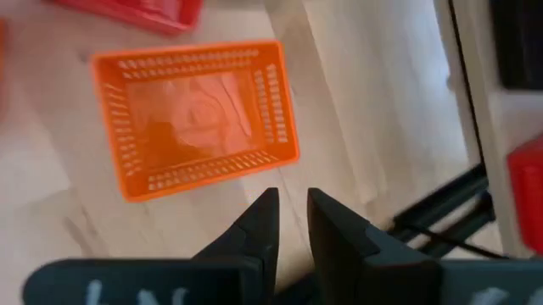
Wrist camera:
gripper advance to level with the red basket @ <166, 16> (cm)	21
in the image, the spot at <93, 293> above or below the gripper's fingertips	below
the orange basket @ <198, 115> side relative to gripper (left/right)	left
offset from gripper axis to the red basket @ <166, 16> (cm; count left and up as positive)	(+11, +9)
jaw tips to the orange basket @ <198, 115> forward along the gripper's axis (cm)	19
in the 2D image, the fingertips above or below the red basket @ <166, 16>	below
